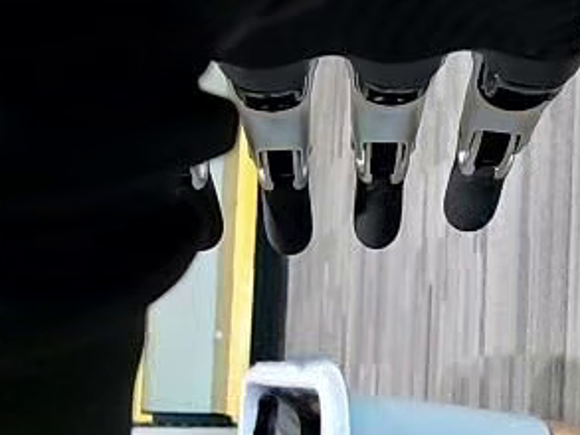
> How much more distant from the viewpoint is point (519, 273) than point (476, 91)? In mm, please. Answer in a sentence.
Depth difference is 728 mm.
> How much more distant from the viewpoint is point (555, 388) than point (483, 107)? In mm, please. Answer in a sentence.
Depth difference is 630 mm.
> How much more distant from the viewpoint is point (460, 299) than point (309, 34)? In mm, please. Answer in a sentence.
Depth difference is 908 mm.
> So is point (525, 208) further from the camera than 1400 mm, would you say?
Nope.
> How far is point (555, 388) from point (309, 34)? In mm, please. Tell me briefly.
Around 797 mm, point to point.
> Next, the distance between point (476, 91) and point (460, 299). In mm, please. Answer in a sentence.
It's about 910 mm.
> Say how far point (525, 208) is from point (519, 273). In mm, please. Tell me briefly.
~93 mm
